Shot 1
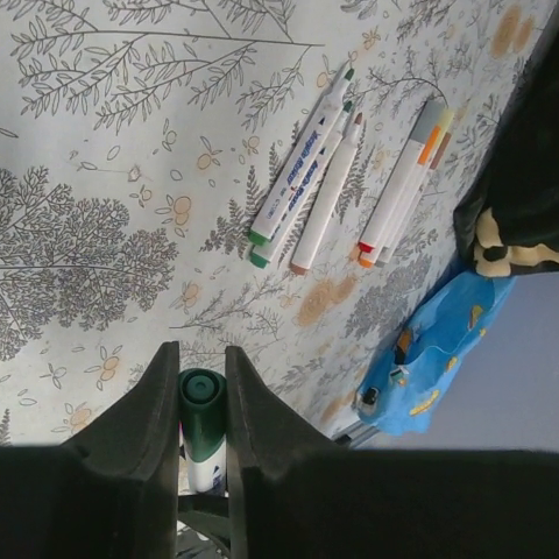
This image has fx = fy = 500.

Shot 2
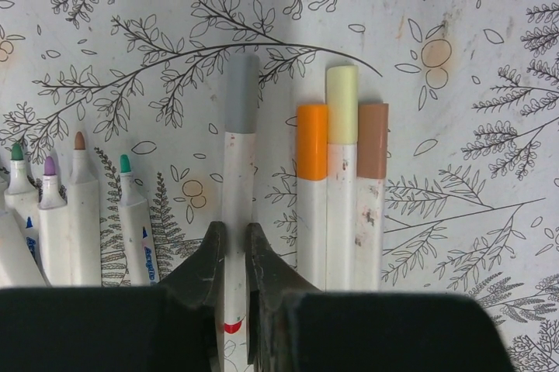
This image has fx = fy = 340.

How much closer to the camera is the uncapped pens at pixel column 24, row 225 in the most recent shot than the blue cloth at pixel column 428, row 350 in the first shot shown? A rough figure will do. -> 45 centimeters
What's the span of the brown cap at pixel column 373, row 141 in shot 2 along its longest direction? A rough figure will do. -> 3 centimeters
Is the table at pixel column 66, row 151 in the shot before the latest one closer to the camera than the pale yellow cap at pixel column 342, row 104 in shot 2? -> nope
